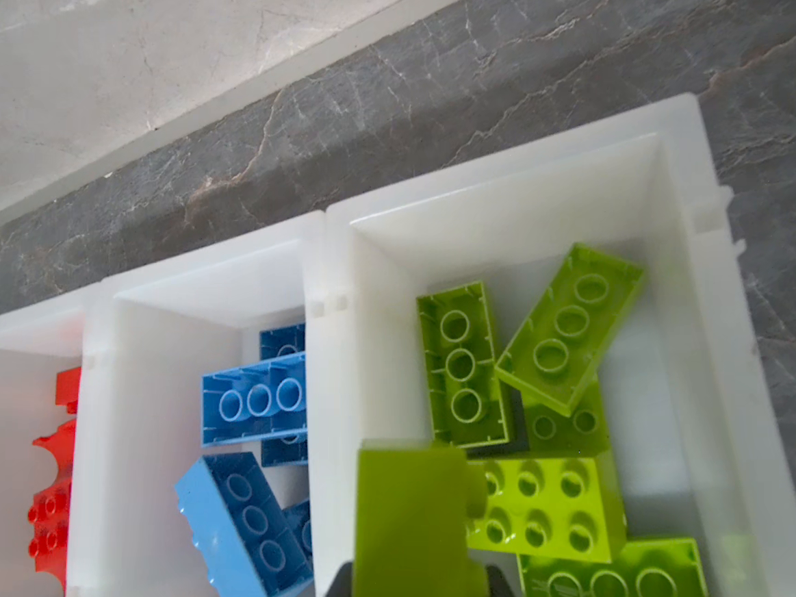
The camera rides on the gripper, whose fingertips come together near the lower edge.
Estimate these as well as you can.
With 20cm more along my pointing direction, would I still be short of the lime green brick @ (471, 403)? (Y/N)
N
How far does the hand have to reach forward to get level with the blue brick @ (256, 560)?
6cm
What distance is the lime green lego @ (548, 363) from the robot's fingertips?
10cm
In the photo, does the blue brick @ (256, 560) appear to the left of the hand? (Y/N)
Y
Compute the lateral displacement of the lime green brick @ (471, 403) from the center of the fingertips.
right by 2cm
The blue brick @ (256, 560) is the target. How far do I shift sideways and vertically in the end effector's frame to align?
left by 6cm and down by 7cm
